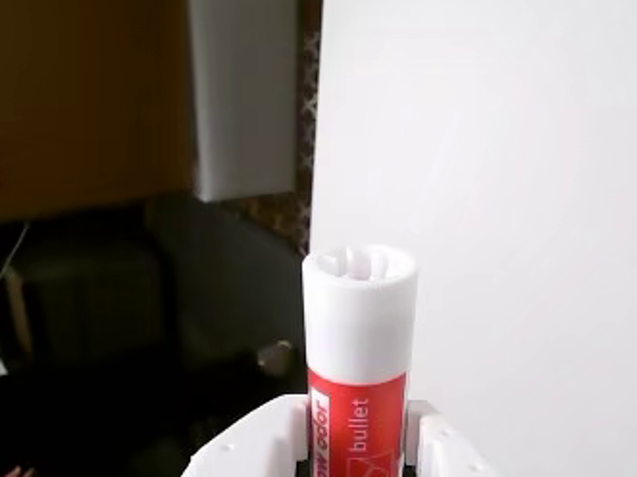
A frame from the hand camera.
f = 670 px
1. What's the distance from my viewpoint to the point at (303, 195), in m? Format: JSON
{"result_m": 0.826}
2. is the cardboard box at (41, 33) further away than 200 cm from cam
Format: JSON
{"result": false}
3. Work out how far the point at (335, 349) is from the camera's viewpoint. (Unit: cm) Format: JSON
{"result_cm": 12.8}
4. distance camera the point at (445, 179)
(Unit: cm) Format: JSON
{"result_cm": 42.4}
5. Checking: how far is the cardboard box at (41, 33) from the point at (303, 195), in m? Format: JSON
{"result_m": 0.314}
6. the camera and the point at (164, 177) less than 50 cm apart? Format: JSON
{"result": false}
